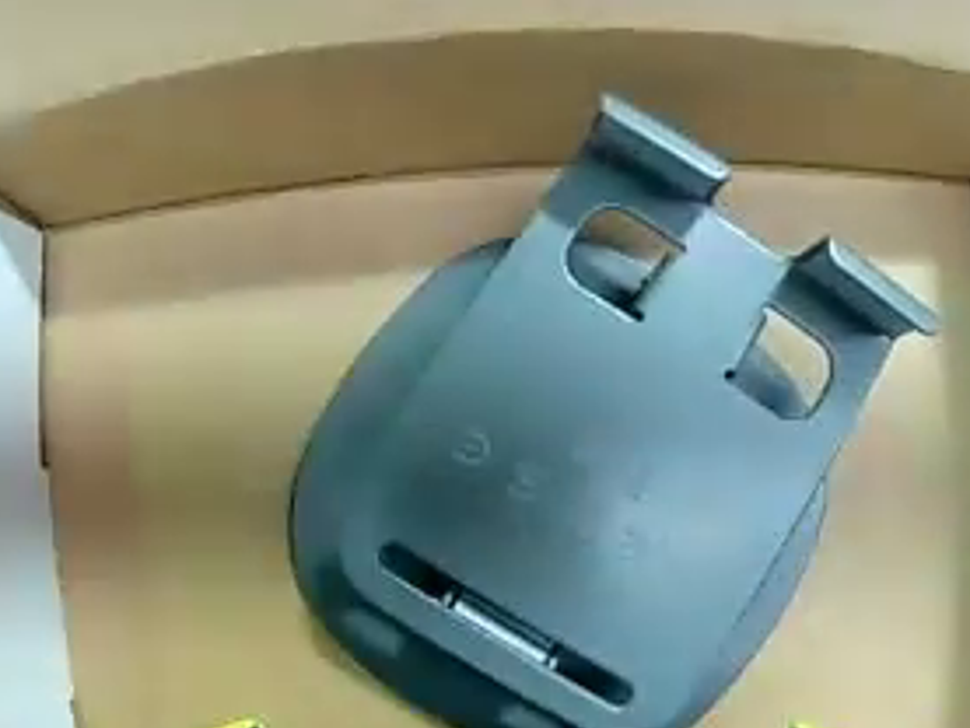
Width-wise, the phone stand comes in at 79mm.
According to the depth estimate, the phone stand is 101mm from the camera.
